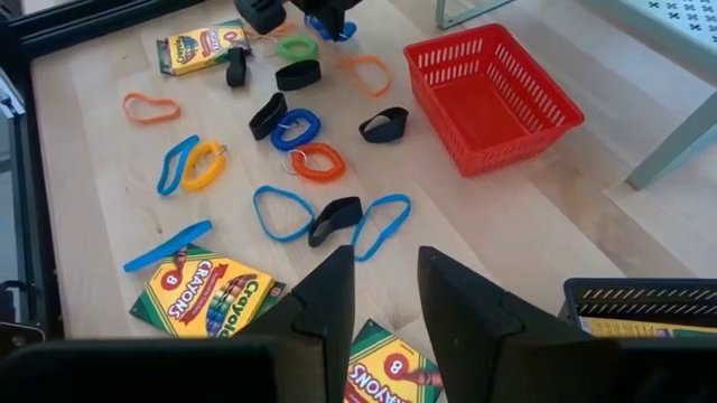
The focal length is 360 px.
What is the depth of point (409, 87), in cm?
42.3
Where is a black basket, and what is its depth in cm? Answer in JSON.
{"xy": [676, 301], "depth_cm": 25.2}
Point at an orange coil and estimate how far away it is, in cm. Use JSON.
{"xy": [309, 149], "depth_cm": 37.8}
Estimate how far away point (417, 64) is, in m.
0.388
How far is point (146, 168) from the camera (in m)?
0.382
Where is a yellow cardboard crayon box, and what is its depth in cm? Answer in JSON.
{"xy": [191, 50], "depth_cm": 46.3}
